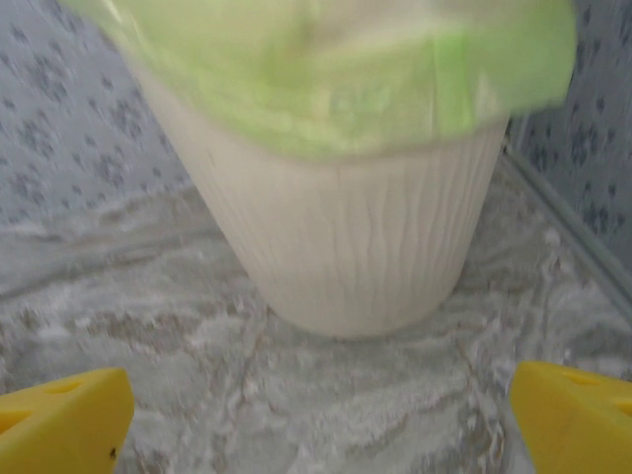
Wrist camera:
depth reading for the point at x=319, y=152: 149 mm
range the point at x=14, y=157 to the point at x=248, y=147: 480 mm
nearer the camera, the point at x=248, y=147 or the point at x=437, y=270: the point at x=248, y=147
